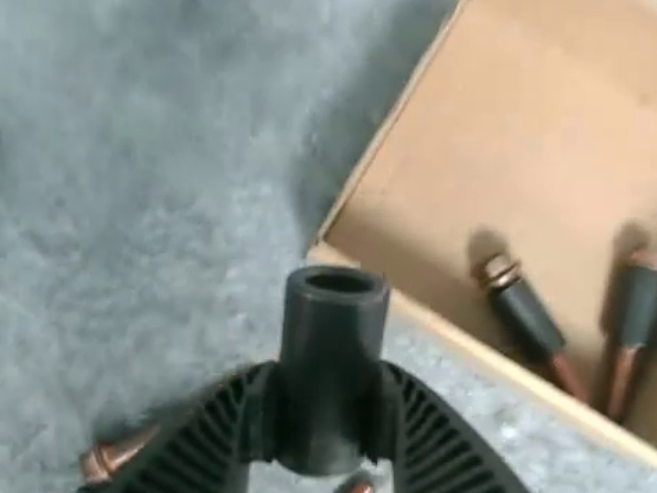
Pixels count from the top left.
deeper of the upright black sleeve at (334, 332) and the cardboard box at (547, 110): cardboard box
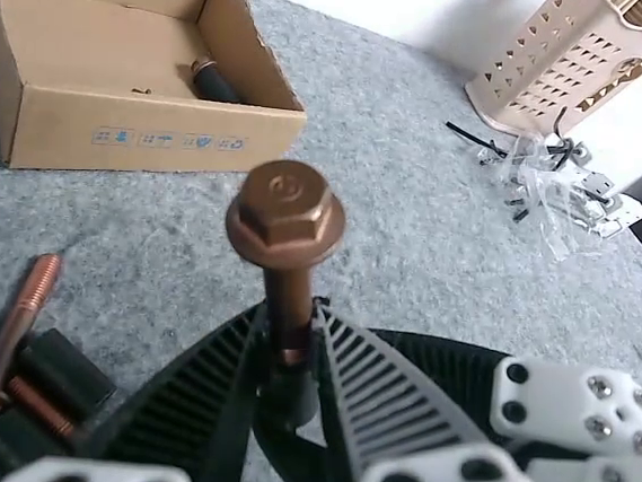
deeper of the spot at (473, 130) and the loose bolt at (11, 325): spot at (473, 130)
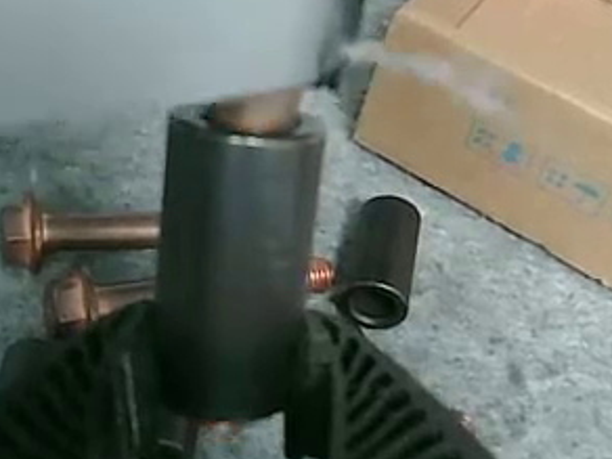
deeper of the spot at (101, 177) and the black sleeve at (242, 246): spot at (101, 177)
